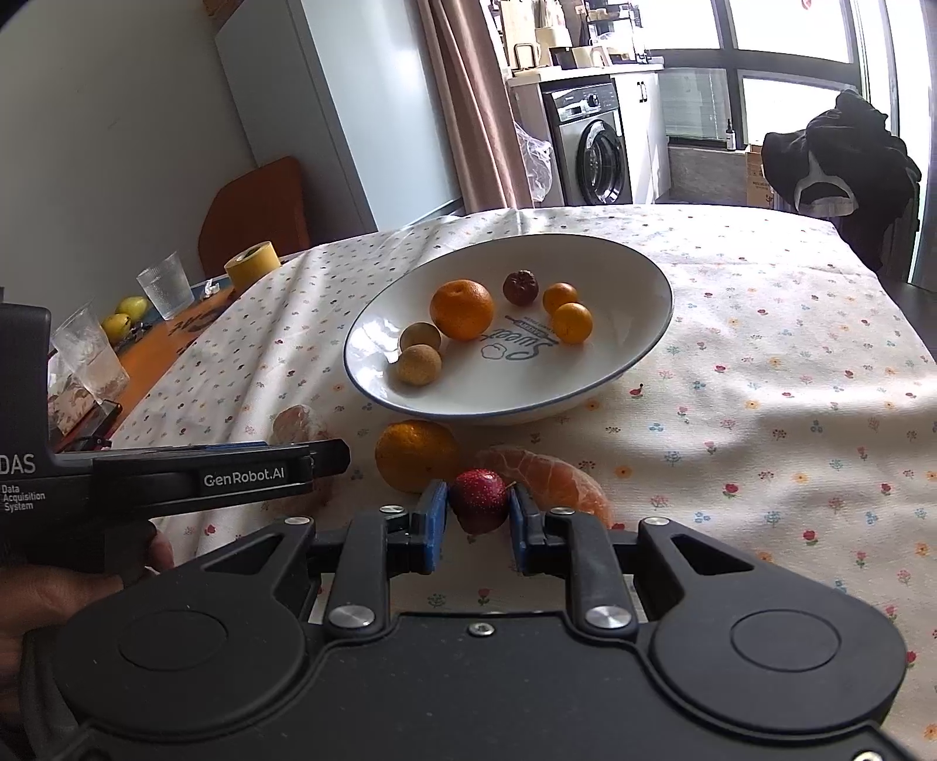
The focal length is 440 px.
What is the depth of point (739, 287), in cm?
28.9
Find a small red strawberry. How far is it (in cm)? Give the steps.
Position in the image: (479, 492)
Edge pixels: (477, 469), (479, 534)
Size in pixels = √((479 - 477)² + (534 - 469)²) = 65 px
Actual size ≈ 2.0 cm
Distance = focal length · actual size / size in pixels = 440 · 2.0 / 65 = 13.5 cm
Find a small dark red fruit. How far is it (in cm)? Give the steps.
Position in the image: (522, 289)
Edge pixels: (502, 288), (538, 288)
Size in pixels = 538 - 502 = 36 px
Actual size ≈ 2.6 cm
Distance = focal length · actual size / size in pixels = 440 · 2.6 / 36 = 31.8 cm
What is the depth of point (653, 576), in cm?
7.4
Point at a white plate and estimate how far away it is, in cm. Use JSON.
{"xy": [515, 373], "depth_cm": 26.6}
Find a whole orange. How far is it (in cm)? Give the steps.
Position in the image: (463, 305)
Edge pixels: (440, 286), (484, 331)
Size in pixels = √((484 - 440)² + (331 - 286)²) = 63 px
Actual size ≈ 4.3 cm
Distance = focal length · actual size / size in pixels = 440 · 4.3 / 63 = 30.0 cm
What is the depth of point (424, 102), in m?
1.03
